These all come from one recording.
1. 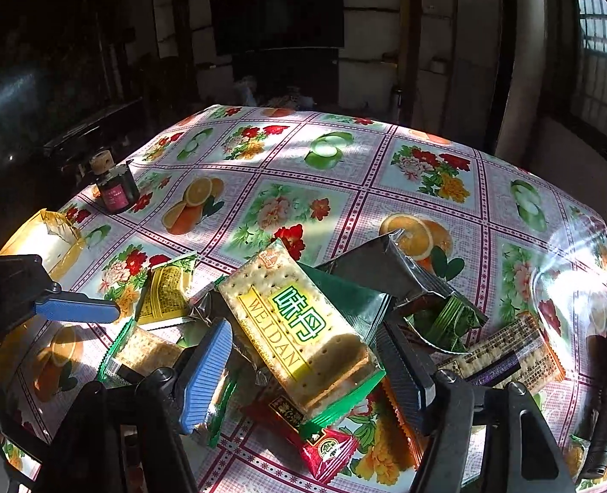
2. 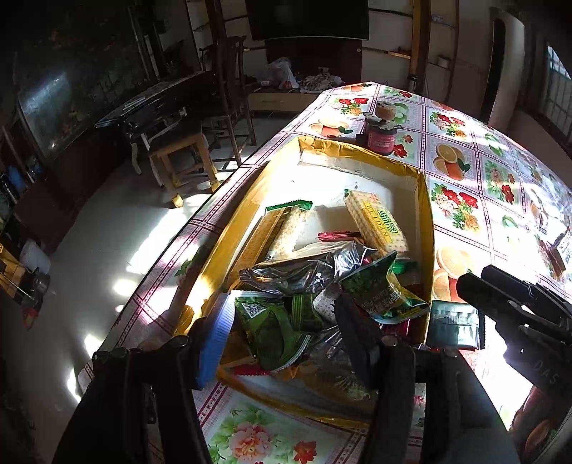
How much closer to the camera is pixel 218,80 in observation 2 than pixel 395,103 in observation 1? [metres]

0.626 m

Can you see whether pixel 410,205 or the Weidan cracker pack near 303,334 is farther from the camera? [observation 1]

pixel 410,205

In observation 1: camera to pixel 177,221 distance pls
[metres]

0.287 m

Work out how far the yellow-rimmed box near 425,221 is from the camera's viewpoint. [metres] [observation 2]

0.209 m

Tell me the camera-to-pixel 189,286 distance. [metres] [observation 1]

0.215 m

